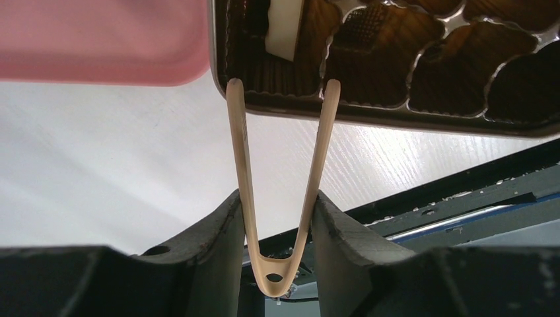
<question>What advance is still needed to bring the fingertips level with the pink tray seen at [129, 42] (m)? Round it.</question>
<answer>0.07</answer>
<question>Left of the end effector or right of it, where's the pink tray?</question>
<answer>left</answer>
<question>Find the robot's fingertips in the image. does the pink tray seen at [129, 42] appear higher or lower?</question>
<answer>higher</answer>
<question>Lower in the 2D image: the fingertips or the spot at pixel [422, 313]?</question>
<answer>the spot at pixel [422, 313]</answer>
